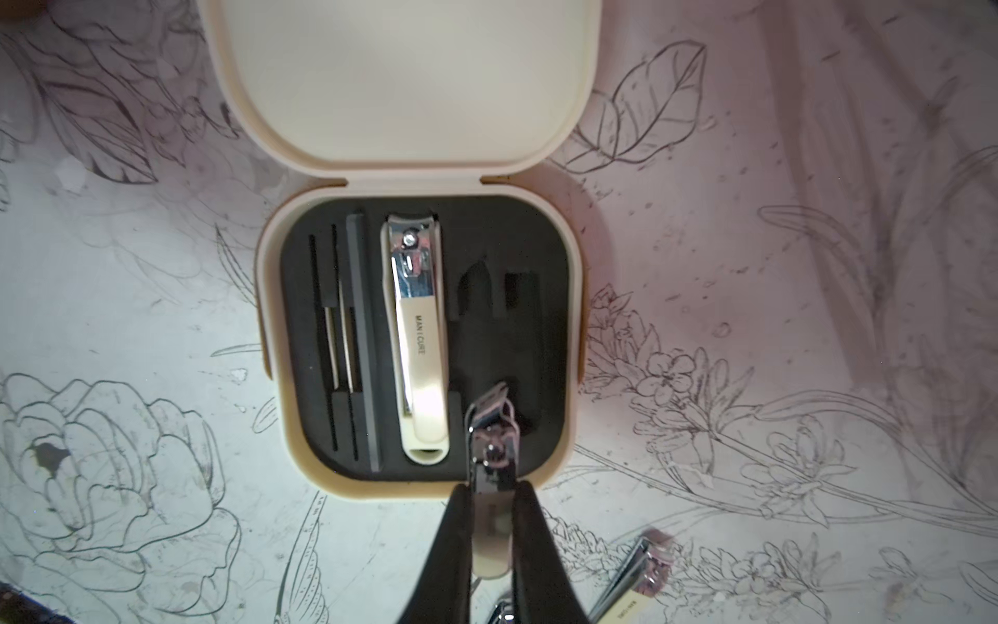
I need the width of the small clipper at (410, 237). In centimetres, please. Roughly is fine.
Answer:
2 centimetres.
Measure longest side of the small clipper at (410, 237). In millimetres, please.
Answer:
87 millimetres.
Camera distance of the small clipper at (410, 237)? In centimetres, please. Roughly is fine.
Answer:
11 centimetres.
